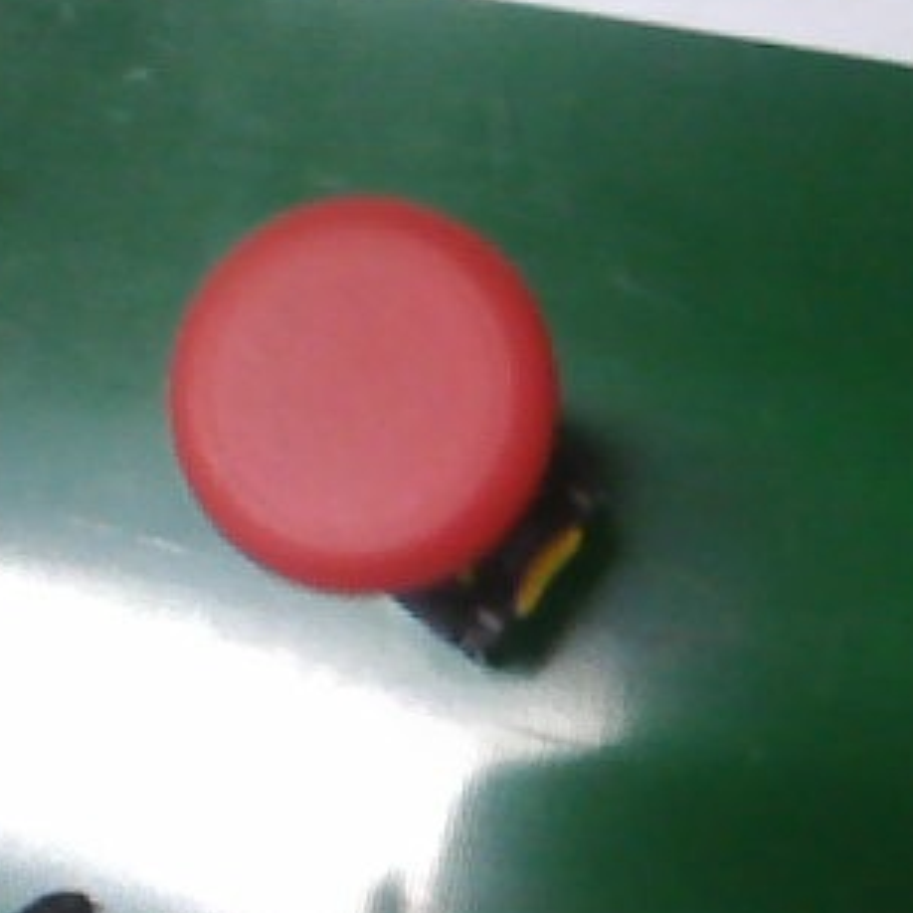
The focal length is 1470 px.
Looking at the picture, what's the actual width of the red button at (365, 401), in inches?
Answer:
~1.4 in
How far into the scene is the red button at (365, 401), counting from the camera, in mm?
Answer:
~135 mm
